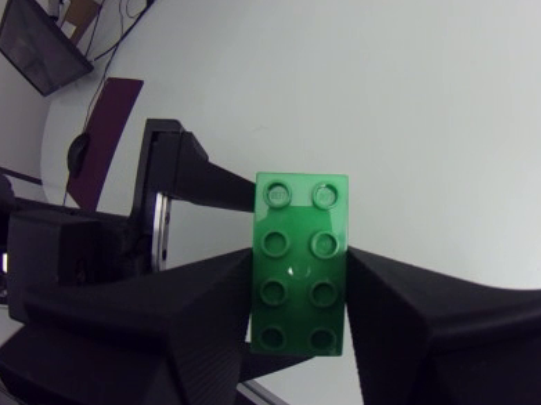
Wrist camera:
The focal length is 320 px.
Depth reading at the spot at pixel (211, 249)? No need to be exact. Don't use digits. forty-four centimetres
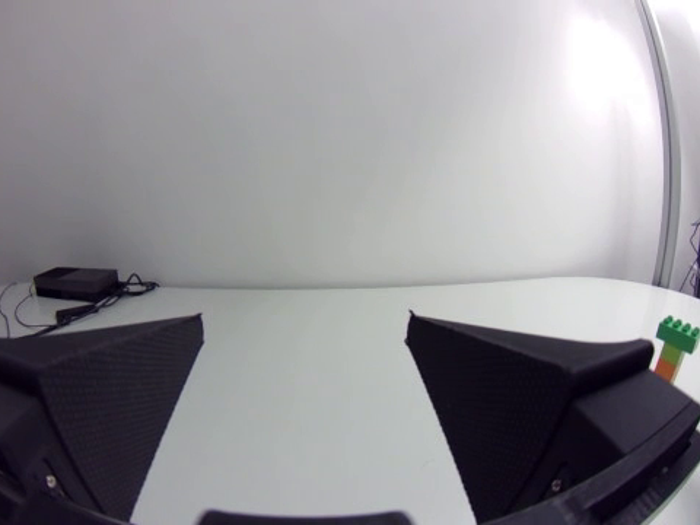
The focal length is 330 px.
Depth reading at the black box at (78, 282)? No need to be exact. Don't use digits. sixty centimetres
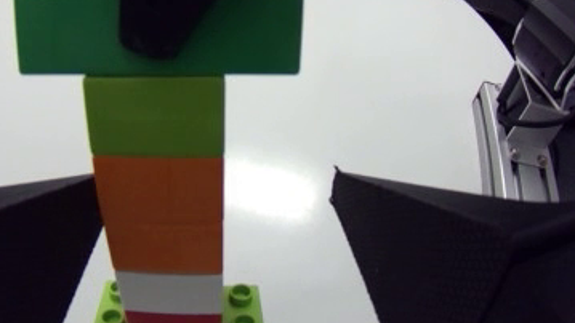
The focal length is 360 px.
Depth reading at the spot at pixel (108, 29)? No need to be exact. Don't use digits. six centimetres
